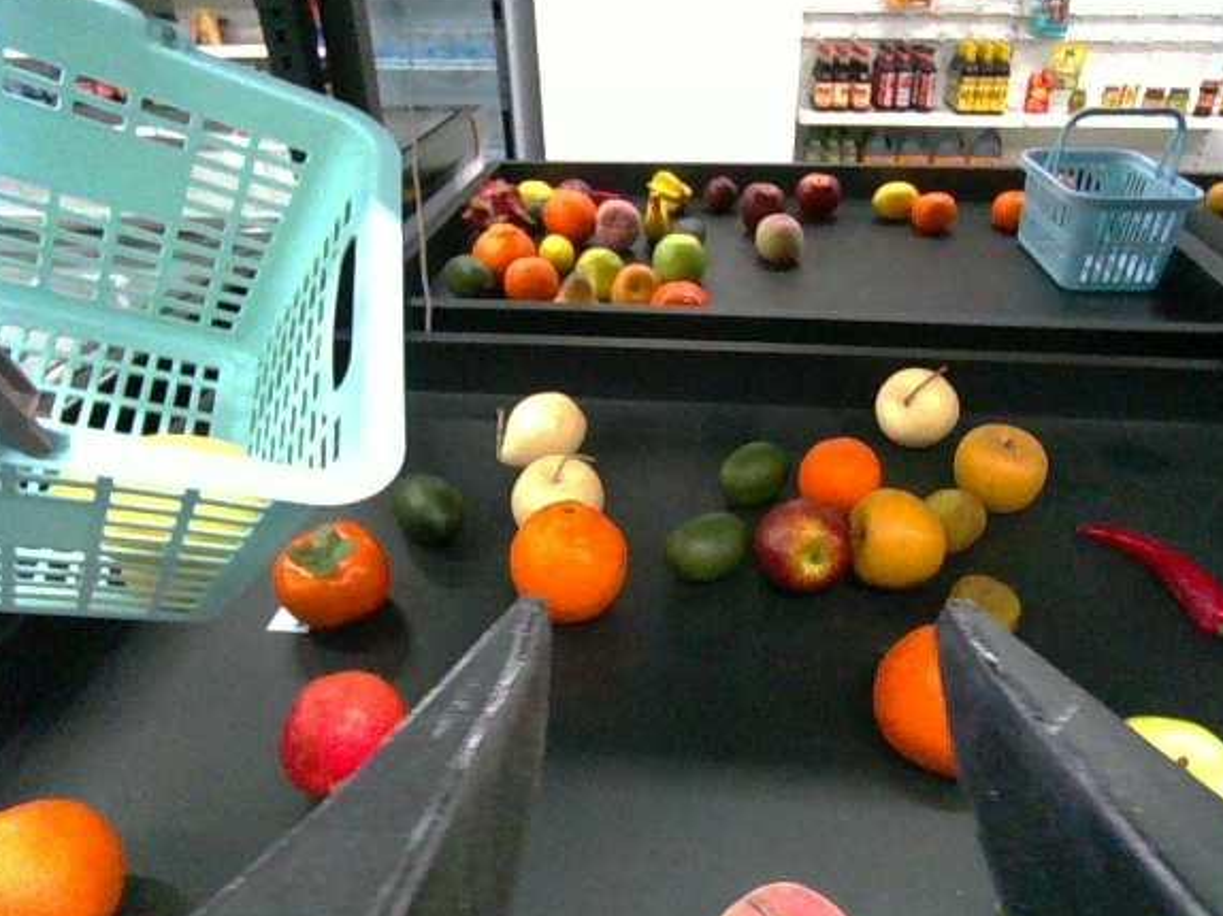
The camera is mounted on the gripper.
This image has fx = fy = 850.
**Name the side of the red chilli where the orange seen at [569, 554] is, left or right.**
Left

**If a banner gradually covered the image from the bottom up, which of the lemon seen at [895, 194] or the red chilli would be hidden first?**
The red chilli

**To line the red apple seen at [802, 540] up horizontally with the red chilli in the image, which way should it not slide, right or left?**
Left

**After img = np.flipud(img), which side of the orange seen at [569, 554] is the lemon on, left or right?**
Right

**When painting this scene from back to front, would the orange seen at [569, 554] be painted before the lemon?**
No

